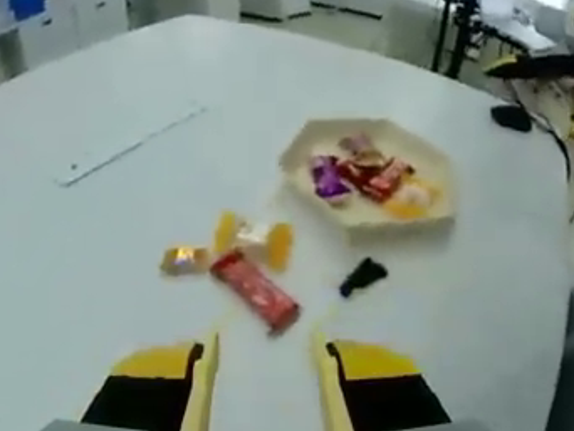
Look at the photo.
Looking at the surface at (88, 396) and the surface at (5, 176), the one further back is the surface at (5, 176).
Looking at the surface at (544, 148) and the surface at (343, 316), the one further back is the surface at (544, 148).
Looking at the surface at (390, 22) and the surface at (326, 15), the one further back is the surface at (326, 15).
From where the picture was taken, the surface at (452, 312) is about 29.2 cm away.
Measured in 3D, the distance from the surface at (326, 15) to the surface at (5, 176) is 474.5 cm.
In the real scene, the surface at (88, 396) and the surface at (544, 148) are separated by 74.8 cm, point to point.
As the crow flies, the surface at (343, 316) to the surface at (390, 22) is 241.9 cm.
